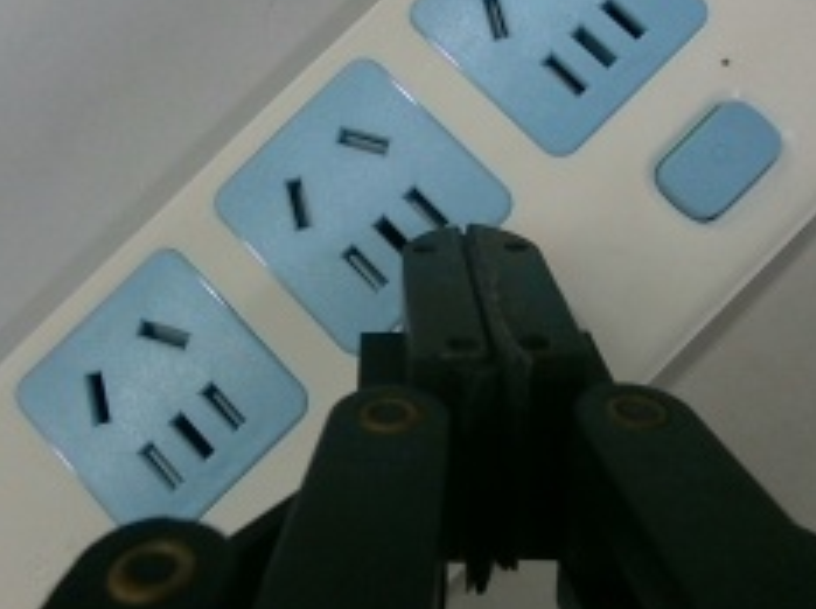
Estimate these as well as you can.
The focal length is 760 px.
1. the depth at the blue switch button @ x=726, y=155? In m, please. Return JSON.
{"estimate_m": 0.112}
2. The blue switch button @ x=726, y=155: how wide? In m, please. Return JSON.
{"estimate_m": 0.011}
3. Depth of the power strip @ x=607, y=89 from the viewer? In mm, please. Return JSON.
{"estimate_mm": 116}
